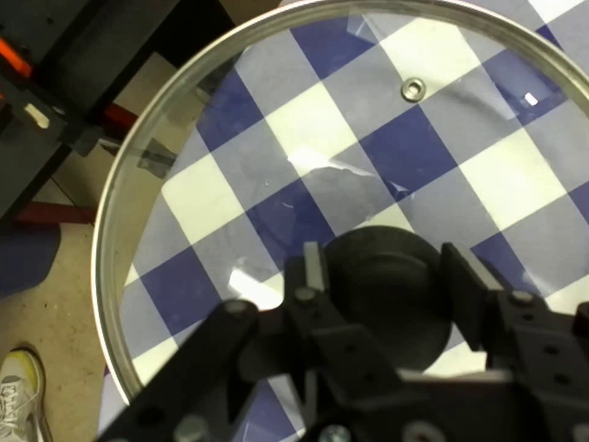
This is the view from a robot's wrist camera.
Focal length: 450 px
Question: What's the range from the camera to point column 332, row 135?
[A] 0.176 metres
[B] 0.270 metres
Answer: B

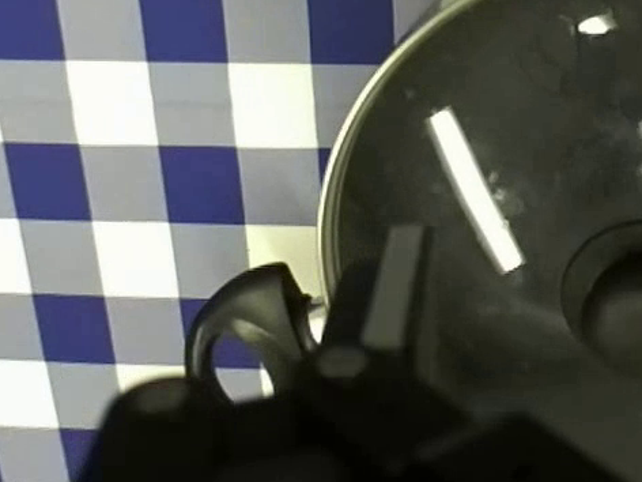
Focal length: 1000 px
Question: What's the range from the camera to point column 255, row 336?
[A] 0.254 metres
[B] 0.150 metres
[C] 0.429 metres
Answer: C

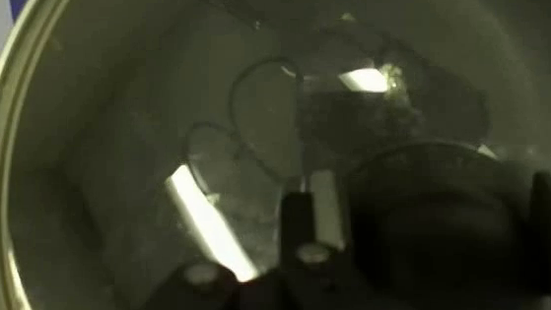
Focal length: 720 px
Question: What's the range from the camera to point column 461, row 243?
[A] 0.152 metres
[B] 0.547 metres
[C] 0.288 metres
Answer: A

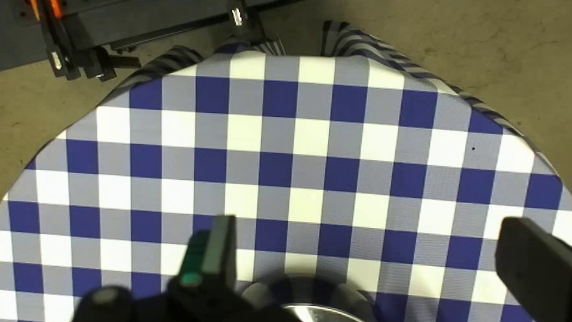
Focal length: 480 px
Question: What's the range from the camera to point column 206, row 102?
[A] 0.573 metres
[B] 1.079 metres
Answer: A

